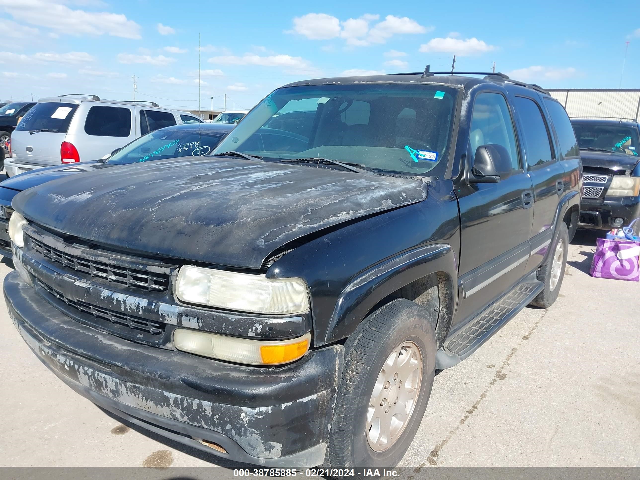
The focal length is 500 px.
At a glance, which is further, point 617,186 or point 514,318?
point 617,186

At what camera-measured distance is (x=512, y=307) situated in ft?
12.5

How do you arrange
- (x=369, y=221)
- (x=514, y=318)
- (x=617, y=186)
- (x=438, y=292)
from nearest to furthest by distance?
(x=369, y=221) < (x=438, y=292) < (x=514, y=318) < (x=617, y=186)

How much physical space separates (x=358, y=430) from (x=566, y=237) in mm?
4063

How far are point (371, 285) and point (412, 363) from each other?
2.16 feet

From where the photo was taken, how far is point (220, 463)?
8.26 feet

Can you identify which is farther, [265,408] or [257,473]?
[257,473]

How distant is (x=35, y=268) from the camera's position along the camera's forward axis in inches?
97.0

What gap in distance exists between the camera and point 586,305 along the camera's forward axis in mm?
5242

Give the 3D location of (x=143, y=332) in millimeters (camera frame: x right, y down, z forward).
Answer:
(-720, 377, 2029)

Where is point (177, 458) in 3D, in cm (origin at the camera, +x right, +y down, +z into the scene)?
(-73, 113, 256)

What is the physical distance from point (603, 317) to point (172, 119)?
8.42 m

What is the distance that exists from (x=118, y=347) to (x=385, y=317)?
112cm

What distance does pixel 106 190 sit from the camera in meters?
2.41

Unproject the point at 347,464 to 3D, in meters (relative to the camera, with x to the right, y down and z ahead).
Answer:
(0.11, 0.94, 2.07)

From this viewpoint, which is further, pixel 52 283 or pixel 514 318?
pixel 514 318

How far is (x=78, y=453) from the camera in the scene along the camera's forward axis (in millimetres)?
2539

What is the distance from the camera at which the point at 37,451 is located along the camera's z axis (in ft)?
8.34

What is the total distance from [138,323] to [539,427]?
238 centimetres

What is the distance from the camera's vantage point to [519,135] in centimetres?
380

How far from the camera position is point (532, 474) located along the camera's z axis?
2.54 m

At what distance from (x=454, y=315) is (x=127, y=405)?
1825mm

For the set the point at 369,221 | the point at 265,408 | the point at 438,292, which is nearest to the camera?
the point at 265,408
